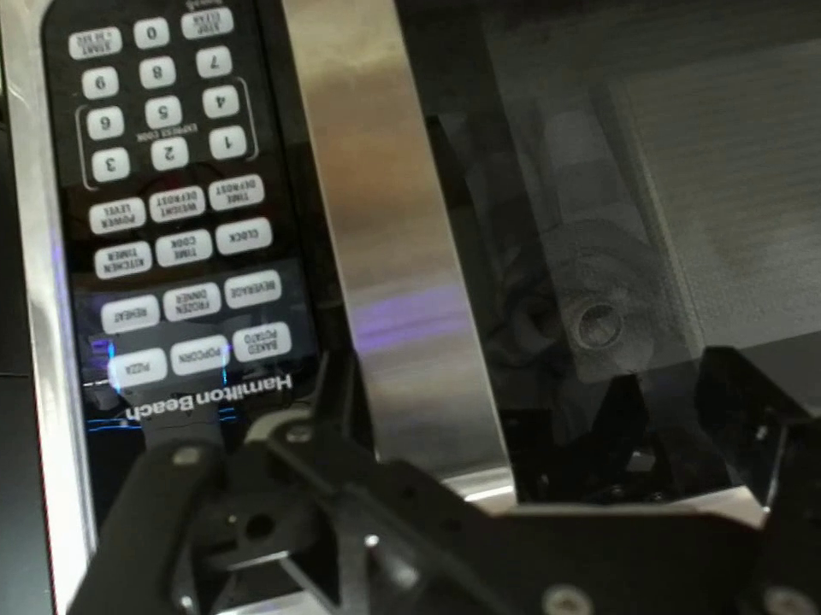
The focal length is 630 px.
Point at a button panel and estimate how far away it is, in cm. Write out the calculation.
Location: (171, 197)
Opposite edges: (64, 225), (294, 201)
Apparent size = √((294 − 64)² + (225 − 201)²) = 231 px
Actual size ≈ 7.3 cm
Distance from the camera = focal length × actual size ÷ apparent size = 630 × 7.3 ÷ 231 = 19.9 cm
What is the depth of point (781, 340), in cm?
18.8
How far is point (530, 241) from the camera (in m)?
0.196
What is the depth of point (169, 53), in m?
0.210
